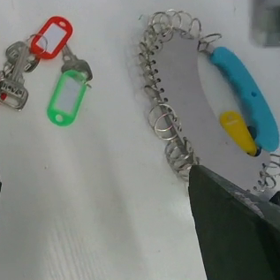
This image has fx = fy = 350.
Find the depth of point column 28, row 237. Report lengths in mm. 216 millimetres
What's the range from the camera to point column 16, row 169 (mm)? 225 millimetres
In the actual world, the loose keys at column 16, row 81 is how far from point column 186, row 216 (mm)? 169 millimetres
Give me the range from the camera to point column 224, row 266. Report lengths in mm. 112 millimetres
